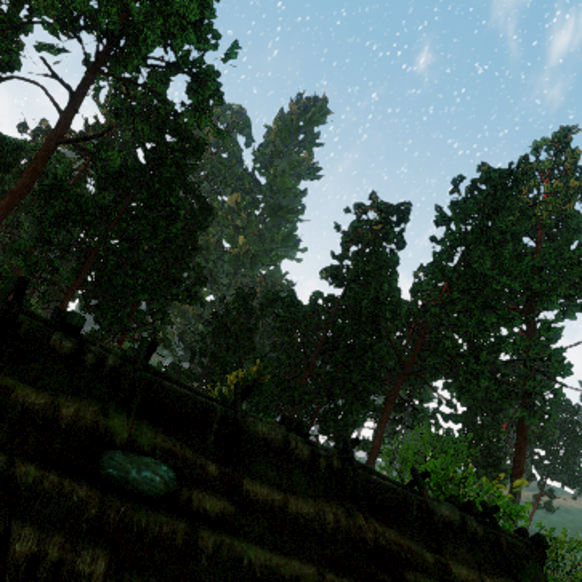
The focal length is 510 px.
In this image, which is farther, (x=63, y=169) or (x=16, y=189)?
(x=63, y=169)

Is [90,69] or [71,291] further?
[90,69]

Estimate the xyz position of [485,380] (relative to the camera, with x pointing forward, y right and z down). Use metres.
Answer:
(43.08, 16.23, 7.78)

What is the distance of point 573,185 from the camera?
5968 cm

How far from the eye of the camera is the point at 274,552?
616 centimetres

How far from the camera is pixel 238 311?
4931cm

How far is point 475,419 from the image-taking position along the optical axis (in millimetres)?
55657

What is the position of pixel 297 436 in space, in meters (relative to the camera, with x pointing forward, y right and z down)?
(8.15, 0.10, 2.42)

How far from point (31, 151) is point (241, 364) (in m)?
28.7

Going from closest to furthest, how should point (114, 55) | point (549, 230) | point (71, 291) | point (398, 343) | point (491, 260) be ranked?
point (71, 291), point (114, 55), point (491, 260), point (398, 343), point (549, 230)

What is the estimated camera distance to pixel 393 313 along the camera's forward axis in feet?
163

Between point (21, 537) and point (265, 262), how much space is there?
76498 millimetres

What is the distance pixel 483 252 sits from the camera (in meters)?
45.7

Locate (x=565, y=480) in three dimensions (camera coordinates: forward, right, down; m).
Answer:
(68.72, 37.51, 26.18)

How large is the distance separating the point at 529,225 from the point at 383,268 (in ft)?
76.0

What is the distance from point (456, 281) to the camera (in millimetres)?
47951

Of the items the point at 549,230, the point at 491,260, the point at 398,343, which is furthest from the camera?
the point at 549,230

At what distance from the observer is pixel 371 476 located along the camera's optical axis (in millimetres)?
8614

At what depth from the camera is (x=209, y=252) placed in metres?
76.3

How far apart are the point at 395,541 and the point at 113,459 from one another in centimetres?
470

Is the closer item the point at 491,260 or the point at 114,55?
the point at 114,55

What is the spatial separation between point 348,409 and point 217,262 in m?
41.3

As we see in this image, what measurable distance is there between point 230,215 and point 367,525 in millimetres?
72008
